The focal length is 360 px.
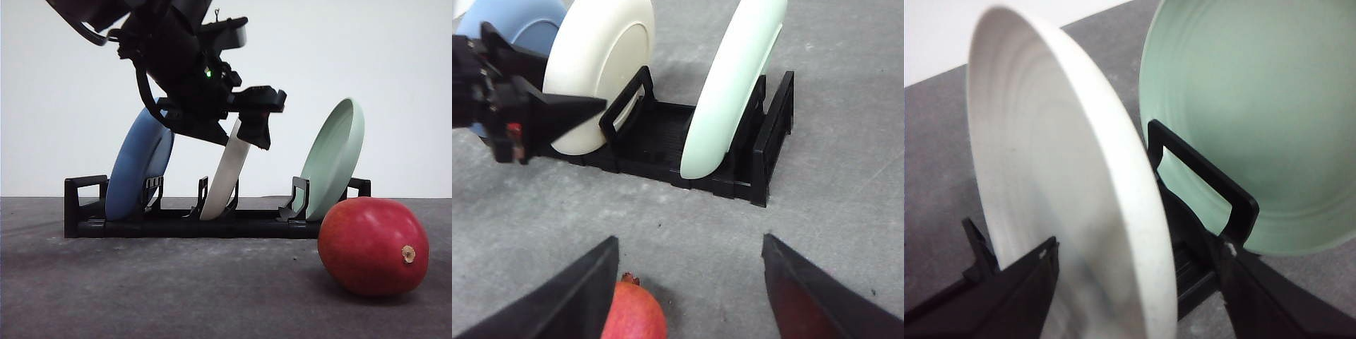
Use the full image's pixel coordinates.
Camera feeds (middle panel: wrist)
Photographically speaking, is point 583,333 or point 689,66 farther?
point 689,66

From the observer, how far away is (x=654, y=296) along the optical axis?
319 mm

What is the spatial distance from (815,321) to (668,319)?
0.795 ft

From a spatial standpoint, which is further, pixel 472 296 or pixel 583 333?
pixel 472 296

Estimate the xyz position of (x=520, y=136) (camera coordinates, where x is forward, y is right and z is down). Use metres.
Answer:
(0.295, -0.126, -0.026)

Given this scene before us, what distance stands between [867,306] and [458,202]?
0.481m

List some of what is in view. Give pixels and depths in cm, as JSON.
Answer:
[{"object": "pomegranate", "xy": [634, 322], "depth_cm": 24.2}]

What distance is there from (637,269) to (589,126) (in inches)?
5.81

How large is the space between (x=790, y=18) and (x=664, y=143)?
32.1 centimetres

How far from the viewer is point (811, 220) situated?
33.5 cm

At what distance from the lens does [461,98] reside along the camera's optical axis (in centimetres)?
27.6

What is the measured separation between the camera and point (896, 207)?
325mm

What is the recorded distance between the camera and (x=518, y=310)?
80mm

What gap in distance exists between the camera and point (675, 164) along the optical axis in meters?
0.385

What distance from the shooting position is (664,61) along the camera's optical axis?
56.7 cm

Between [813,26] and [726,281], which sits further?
[813,26]

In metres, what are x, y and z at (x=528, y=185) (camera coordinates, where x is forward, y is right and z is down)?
(0.443, -0.179, 0.020)

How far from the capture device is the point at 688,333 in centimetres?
29.3
